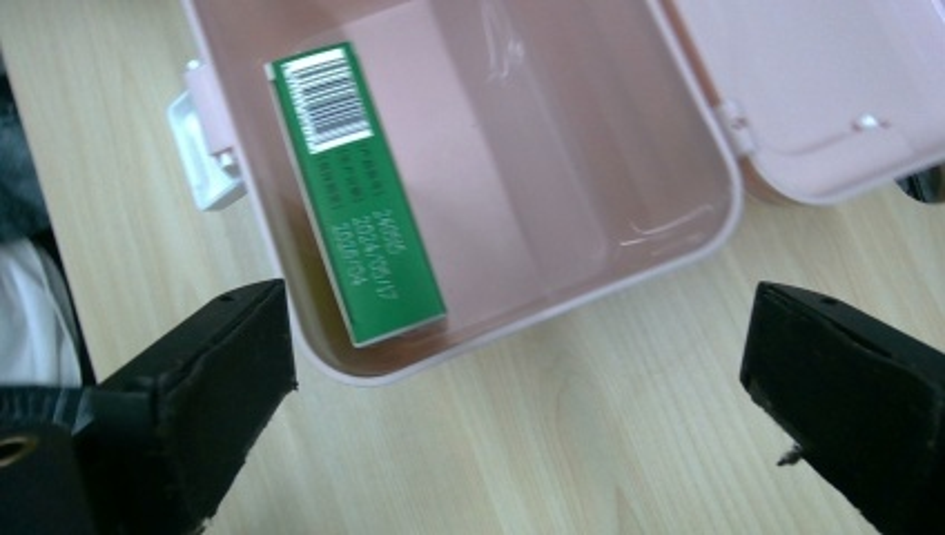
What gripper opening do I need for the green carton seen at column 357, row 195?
2.8 cm
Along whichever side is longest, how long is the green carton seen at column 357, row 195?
9.1 cm
